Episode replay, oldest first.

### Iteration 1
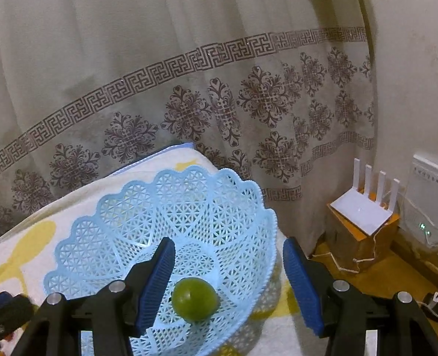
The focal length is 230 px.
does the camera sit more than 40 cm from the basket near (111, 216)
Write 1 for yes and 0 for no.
0
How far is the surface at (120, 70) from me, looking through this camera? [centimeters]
The distance between the lens and the surface at (120, 70) is 42.2 cm.
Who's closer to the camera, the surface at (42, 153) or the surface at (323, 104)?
Between the surface at (42, 153) and the surface at (323, 104), the one that comes first in depth is the surface at (42, 153).
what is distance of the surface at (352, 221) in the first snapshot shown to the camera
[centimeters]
In camera coordinates, the surface at (352, 221) in the first snapshot shown has a depth of 71.5 cm.

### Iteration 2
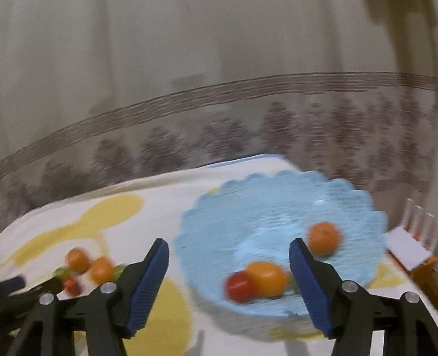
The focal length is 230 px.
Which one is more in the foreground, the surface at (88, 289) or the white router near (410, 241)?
Of the surface at (88, 289) and the white router near (410, 241), nearest the camera position is the surface at (88, 289).
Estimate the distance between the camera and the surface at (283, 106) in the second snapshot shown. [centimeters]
Judging by eye, the surface at (283, 106) in the second snapshot shown is 55.7 cm from the camera.
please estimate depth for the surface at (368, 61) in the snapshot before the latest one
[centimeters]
The distance between the lens and the surface at (368, 61) in the snapshot before the latest one is 53.9 cm.
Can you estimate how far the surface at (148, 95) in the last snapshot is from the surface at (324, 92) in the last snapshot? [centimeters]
Straight-line distance, the surface at (324, 92) in the last snapshot to the surface at (148, 95) in the last snapshot: 41.3 cm.
